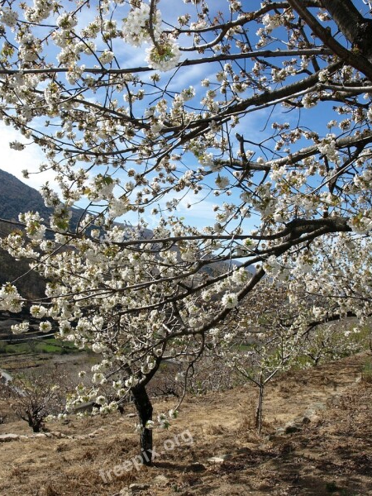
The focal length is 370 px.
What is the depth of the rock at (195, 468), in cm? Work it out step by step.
Edges: (186, 467), (206, 467)
Real span: about 36.1 cm
Span in the image = 206 - 186 = 20 px
Distance from the camera = focal length * real span / span in the image = 370 * 36.1 / 20 = 667.9 cm
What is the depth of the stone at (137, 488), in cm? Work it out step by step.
Edges: (128, 487), (149, 487)
Real span: about 34.8 cm
Span in the image = 149 - 128 = 21 px
Distance from the camera = focal length * real span / span in the image = 370 * 34.8 / 21 = 613.1 cm
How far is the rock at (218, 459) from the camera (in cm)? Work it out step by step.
Edges: (207, 460), (227, 458)
Real span: about 36.9 cm
Span in the image = sqrt((227 - 207)^2 + (460 - 458)^2) = 20 px
Distance from the camera = focal length * real span / span in the image = 370 * 36.9 / 20 = 682.6 cm
